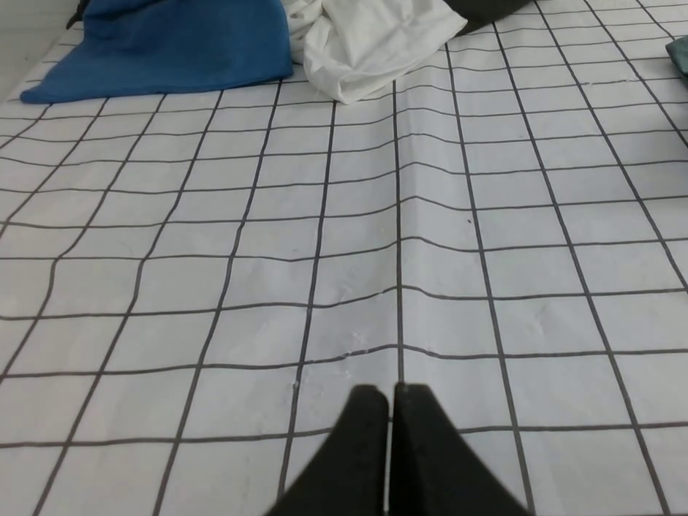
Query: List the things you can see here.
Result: Grid-patterned cloth, blue fabric, white fabric, dark green item, black item, gripper tips
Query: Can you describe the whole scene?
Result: A white cloth with a dark grid pattern covers a flat surface. Pieces of blue and white fabric lie along the far side, with something black beside them and a dark green item at the right edge. Dark gripper tips show at the bottom.
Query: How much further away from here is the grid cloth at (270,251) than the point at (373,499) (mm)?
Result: 303
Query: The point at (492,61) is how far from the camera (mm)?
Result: 560
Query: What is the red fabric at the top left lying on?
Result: That fabric is blue; it's on the grid cloth.
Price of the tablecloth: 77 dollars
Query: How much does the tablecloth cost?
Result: 77 dollars
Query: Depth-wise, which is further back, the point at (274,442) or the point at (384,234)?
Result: point at (384,234)
